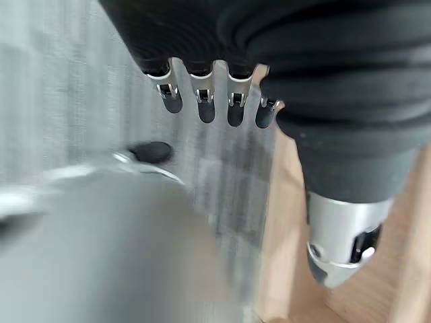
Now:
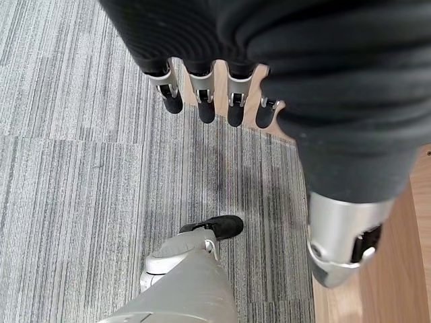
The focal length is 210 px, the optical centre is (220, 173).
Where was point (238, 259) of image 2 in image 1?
[209, 200]
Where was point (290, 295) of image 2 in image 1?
[247, 226]
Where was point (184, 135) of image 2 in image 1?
hidden
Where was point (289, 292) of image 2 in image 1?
[247, 224]
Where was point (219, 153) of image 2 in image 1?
hidden
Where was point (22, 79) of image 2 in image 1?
out of view
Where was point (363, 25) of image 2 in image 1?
on the gripper
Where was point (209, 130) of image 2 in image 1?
hidden
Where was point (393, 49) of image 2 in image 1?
on the gripper
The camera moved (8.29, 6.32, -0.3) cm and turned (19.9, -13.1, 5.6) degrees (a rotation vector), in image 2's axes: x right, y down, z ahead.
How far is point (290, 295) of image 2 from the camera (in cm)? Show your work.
Same point in image 1: (247, 226)
Lens distortion: small
Corrected for the turn = (247, 226) rotated by (-19.9, 13.1, -5.6) degrees = (319, 316)
Disparity in x = 319 - 290 = 29 px
Pixels from centre = 319 - 220 = 99 px
Depth = (focal length × move right - pixels from centre × move ahead) / disparity = (210 × 8.29 - 99 × (-0.3)) / 29 = (1740.9 - (-29.7)) / 29 = 1770.6 / 29 = 61.1 cm
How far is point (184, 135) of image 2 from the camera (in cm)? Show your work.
Same point in image 1: hidden, so can't triangulate
Estimated depth ≈ 64.5 cm
